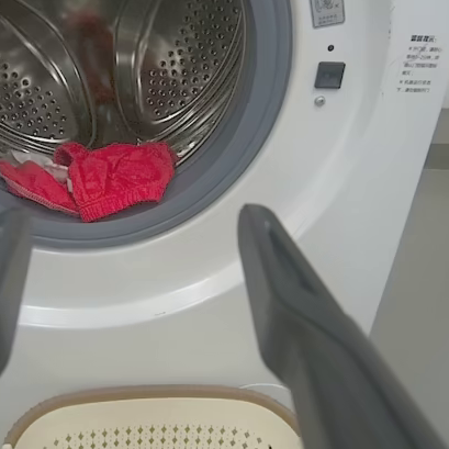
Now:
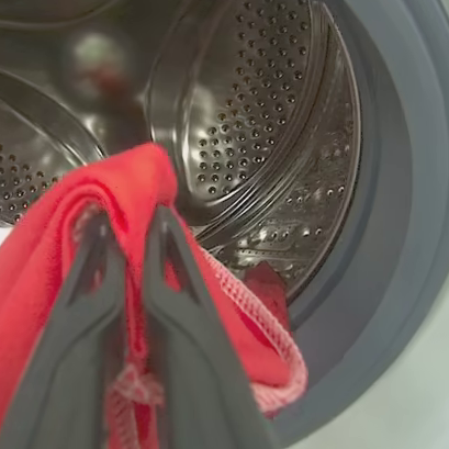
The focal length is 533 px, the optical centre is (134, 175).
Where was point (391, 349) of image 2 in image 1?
[243, 160]
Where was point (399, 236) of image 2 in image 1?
[250, 87]
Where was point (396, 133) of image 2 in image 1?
[250, 24]
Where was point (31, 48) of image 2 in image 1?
out of view
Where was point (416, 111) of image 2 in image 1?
[259, 10]
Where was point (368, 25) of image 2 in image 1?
out of view
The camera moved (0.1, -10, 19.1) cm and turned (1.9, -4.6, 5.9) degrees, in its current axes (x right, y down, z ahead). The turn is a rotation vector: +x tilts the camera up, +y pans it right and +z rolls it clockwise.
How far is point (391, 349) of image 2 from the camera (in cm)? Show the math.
Match in image 1: (243, 160)
Lens distortion: small
Corrected for the turn = (243, 160) rotated by (-1.9, 4.6, -5.9) degrees = (287, 164)
Parallax in y = 164 - 349 = -185 px
Pixels from centre = 164 - 175 = -11 px
Depth = (focal length * move down - pixels from centre * move ahead) / parallax = (533 * (-10) - (-11) * 19.1) / (-185) = (-5330 - (-210.1)) / (-185) = -5119.9 / (-185) = 27.7 cm
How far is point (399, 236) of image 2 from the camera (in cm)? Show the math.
Match in image 1: (250, 87)
Lens distortion: small
Corrected for the turn = (250, 87) rotated by (-1.9, 4.6, -5.9) degrees = (286, 90)
Parallax in y = 90 - 236 = -146 px
Pixels from centre = 90 - 175 = -85 px
Depth = (focal length * move down - pixels from centre * move ahead) / parallax = (533 * (-10) - (-85) * 19.1) / (-146) = (-5330 - (-1623.5)) / (-146) = -3706.5 / (-146) = 25.4 cm
